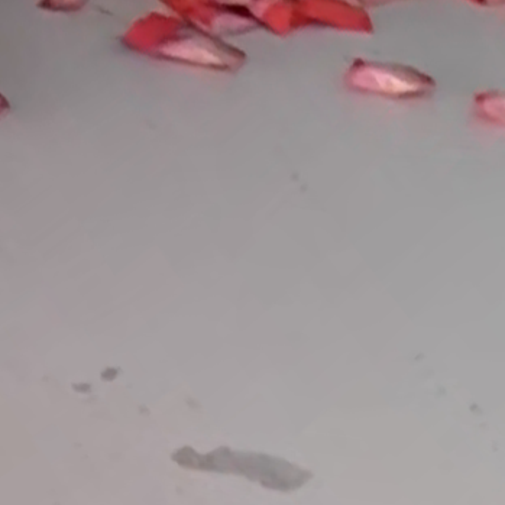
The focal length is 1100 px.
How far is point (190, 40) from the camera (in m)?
0.832
